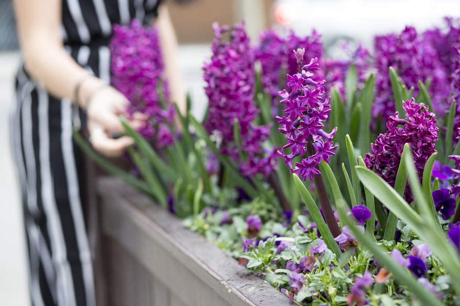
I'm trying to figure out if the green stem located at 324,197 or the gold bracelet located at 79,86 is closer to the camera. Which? the green stem
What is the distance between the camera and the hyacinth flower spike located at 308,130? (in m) 1.008m
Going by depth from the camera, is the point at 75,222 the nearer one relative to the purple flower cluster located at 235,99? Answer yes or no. no
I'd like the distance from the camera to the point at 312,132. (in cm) 100.9cm
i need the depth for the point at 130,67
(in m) 1.454m
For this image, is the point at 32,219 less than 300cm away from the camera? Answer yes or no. yes
